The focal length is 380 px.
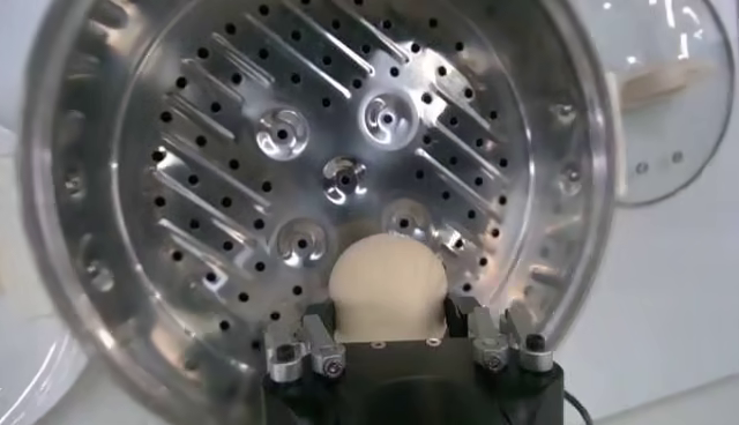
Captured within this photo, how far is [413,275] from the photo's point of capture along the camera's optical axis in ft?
0.749

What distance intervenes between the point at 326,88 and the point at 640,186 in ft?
1.379

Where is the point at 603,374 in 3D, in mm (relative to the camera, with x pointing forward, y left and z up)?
(493, -301, -202)

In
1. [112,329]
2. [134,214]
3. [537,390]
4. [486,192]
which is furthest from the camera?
[486,192]

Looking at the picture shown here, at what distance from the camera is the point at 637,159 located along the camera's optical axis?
18.25 inches

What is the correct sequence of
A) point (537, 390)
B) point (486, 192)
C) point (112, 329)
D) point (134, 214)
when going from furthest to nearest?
point (486, 192), point (134, 214), point (112, 329), point (537, 390)

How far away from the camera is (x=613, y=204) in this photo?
0.701 feet

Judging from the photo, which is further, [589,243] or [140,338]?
[589,243]

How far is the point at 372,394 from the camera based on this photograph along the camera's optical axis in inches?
5.20

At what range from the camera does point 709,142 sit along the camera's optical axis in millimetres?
483

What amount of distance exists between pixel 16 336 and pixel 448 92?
439mm

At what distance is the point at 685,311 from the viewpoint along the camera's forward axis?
1.653 ft

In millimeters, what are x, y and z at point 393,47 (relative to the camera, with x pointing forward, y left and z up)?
(262, -14, 119)

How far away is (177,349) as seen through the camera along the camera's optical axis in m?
0.220

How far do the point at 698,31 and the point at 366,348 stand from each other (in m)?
0.591

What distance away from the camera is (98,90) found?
0.201 meters

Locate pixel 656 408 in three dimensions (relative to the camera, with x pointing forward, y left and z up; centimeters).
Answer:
(49.8, -37.5, -24.9)

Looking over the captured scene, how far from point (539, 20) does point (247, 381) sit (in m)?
0.275

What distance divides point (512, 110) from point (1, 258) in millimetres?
320

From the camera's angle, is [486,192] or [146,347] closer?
[146,347]

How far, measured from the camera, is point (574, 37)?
0.208 meters

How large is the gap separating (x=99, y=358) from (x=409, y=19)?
0.873 ft

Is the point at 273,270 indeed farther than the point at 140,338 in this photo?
Yes
